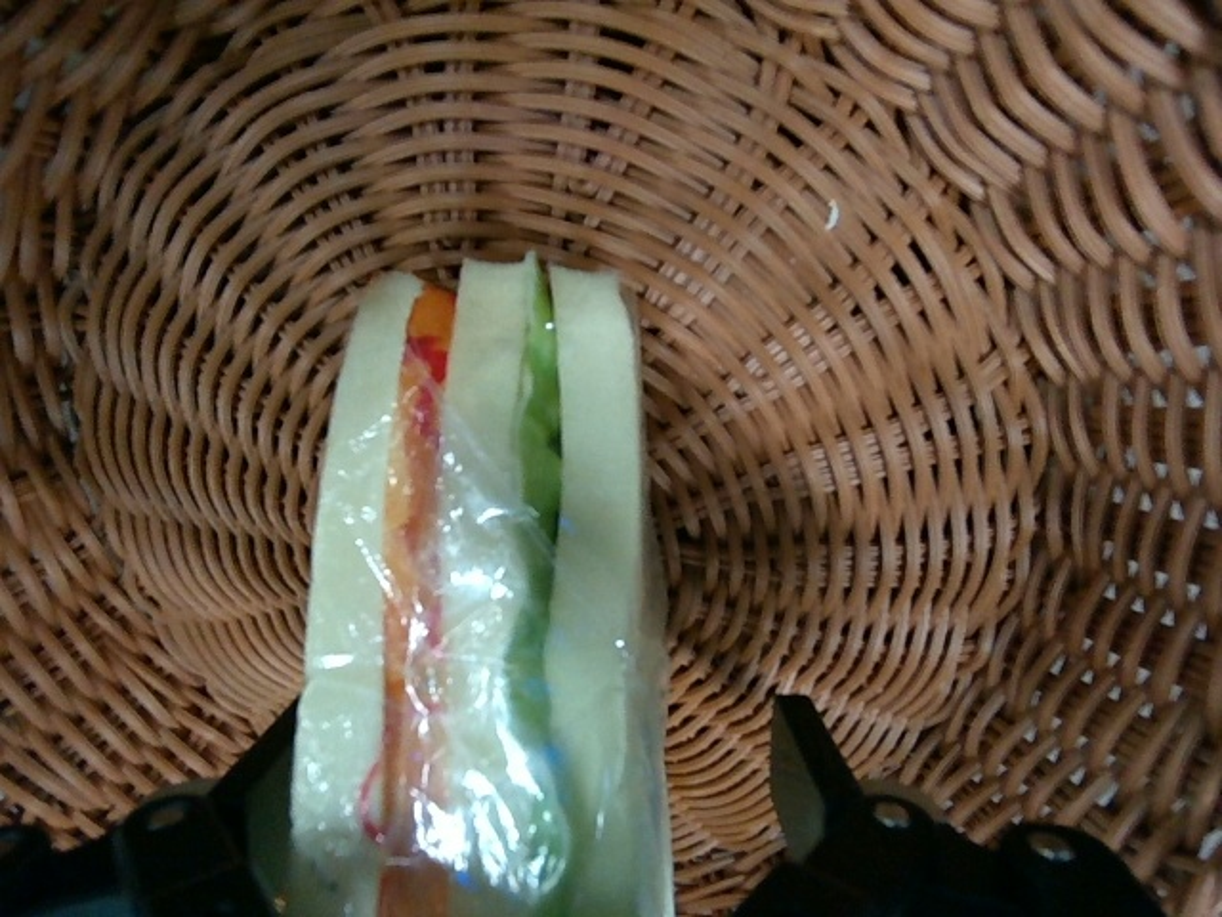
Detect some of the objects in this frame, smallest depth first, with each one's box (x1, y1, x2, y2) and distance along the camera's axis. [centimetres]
plastic-wrapped sandwich: [288, 256, 672, 917]; 9.9 cm
brown wicker basket: [0, 0, 1222, 915]; 13.1 cm

